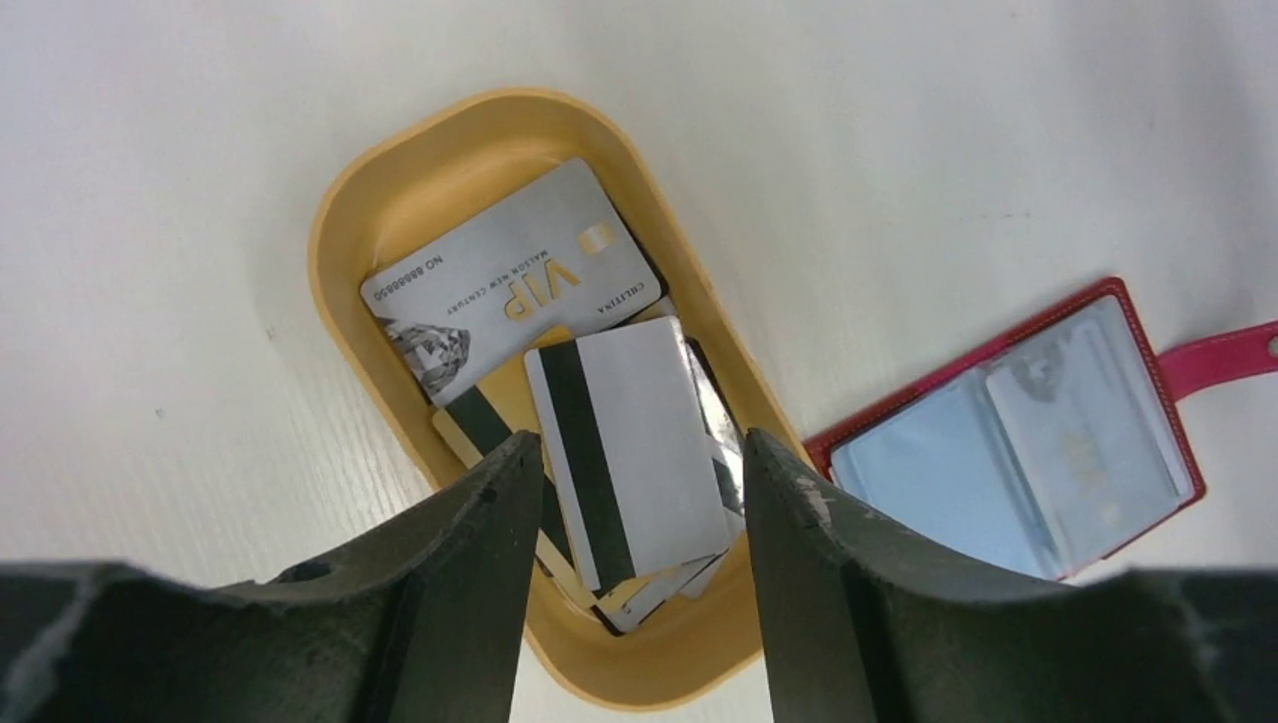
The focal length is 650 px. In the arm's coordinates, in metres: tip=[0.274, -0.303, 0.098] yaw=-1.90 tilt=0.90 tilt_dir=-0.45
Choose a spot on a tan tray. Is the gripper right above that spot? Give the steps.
Tan tray: at (449, 166)
Where the gripper would land: (609, 418)
Error right in the image ≈ -0.053 m
Error up in the image ≈ 0.087 m
Image right, in the arm's axes = (cos(yaw), sin(yaw)) = (cos(-1.90), sin(-1.90)) = (-0.323, -0.946)
Image up, in the arm's axes = (-sin(yaw), cos(yaw)) = (0.946, -0.323)
Move = error right × image right + error up × image up = -0.053 × (-0.323, -0.946) + 0.087 × (0.946, -0.323) = (0.099, 0.022) m
Target = tip + move = (0.274, -0.303) + (0.099, 0.022) = (0.373, -0.281) m
Length of the move = √(0.099² + 0.022²) = 0.101 m
Lined up (within 0.02 m)? 0.101 ≥ 0.02, so no
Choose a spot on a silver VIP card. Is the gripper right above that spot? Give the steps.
Silver VIP card: at (538, 267)
Where the gripper would land: (609, 418)
Error right in the image ≈ -0.023 m
Error up in the image ≈ 0.053 m
Image right, in the arm's axes = (cos(yaw), sin(yaw)) = (cos(-1.90), sin(-1.90)) = (-0.323, -0.946)
Image up, in the arm's axes = (-sin(yaw), cos(yaw)) = (0.946, -0.323)
Move = error right × image right + error up × image up = -0.023 × (-0.323, -0.946) + 0.053 × (0.946, -0.323) = (0.058, 0.005) m
Target = tip + move = (0.274, -0.303) + (0.058, 0.005) = (0.332, -0.298) m
Length of the move = √(0.058² + 0.005²) = 0.058 m
Lined up (within 0.02 m)? 0.058 ≥ 0.02, so no
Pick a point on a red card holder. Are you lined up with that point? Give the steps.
Red card holder: at (1236, 354)
Where the gripper would land: (609, 418)
Error right in the image ≈ 0.263 m
Error up in the image ≈ 0.021 m
Image right, in the arm's axes = (cos(yaw), sin(yaw)) = (cos(-1.90), sin(-1.90)) = (-0.323, -0.946)
Image up, in the arm's axes = (-sin(yaw), cos(yaw)) = (0.946, -0.323)
Move = error right × image right + error up × image up = 0.263 × (-0.323, -0.946) + 0.021 × (0.946, -0.323) = (-0.065, -0.256) m
Target = tip + move = (0.274, -0.303) + (-0.065, -0.256) = (0.209, -0.559) m
Length of the move = √((-0.065)² + (-0.256)²) = 0.264 m
Lined up (within 0.02 m)? 0.264 ≥ 0.02, so no
